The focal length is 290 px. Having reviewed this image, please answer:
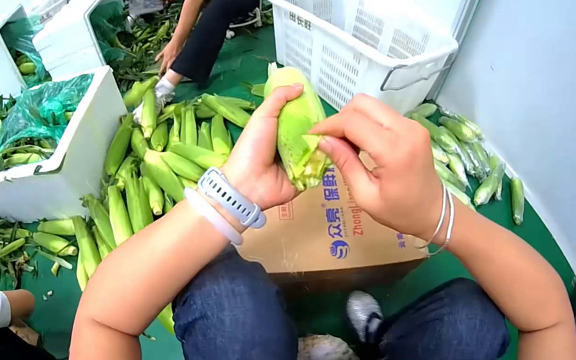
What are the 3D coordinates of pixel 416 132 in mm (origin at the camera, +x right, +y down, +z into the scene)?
(87, -33, 178)

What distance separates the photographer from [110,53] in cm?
111.5

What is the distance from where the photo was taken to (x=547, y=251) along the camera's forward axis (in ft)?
2.713

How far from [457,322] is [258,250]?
40.3 centimetres

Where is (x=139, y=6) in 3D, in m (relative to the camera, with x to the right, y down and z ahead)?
(-0.765, -0.918, 1.146)

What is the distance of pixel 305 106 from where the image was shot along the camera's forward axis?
250mm

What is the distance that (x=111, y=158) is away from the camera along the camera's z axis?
31.00 inches

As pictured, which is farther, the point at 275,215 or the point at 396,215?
the point at 275,215

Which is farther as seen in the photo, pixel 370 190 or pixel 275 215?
pixel 275 215

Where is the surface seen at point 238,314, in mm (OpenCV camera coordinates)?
(-44, 119, 232)

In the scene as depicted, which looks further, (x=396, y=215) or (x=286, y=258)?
(x=286, y=258)

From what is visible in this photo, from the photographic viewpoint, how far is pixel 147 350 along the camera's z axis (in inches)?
23.52

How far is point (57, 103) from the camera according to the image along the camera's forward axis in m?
0.642

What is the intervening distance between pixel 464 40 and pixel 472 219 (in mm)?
1063

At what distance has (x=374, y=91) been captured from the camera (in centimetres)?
82.3

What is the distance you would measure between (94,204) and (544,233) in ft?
5.328

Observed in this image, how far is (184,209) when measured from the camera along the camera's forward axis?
0.747 ft

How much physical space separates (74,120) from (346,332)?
91.9 cm

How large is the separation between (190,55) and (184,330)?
3.412 ft

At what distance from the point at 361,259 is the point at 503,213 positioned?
2.663 feet

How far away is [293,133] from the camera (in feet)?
0.744
